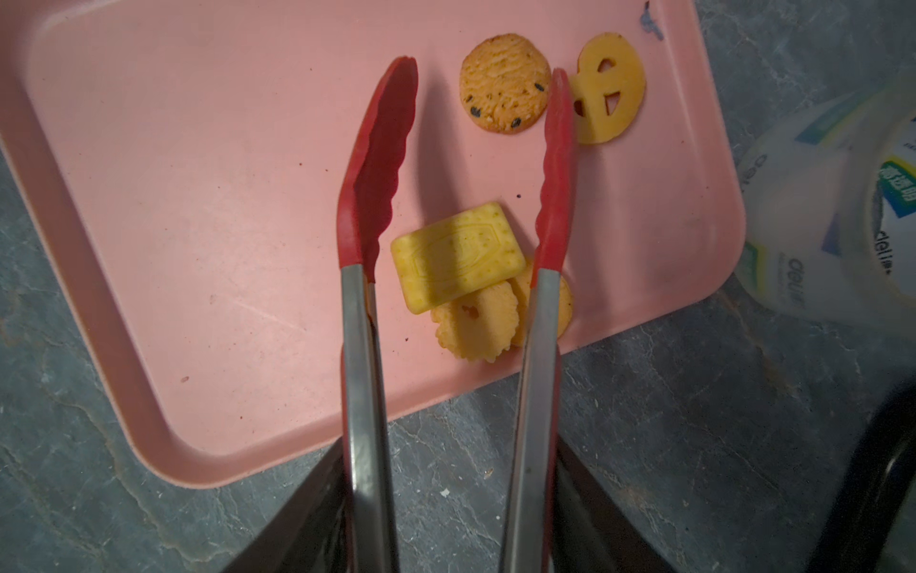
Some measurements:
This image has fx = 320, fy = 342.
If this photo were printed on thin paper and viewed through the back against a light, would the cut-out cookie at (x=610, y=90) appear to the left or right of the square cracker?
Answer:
left
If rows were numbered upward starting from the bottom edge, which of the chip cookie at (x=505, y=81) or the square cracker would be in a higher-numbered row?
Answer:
the chip cookie
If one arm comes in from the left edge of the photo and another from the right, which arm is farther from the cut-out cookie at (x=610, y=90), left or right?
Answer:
left
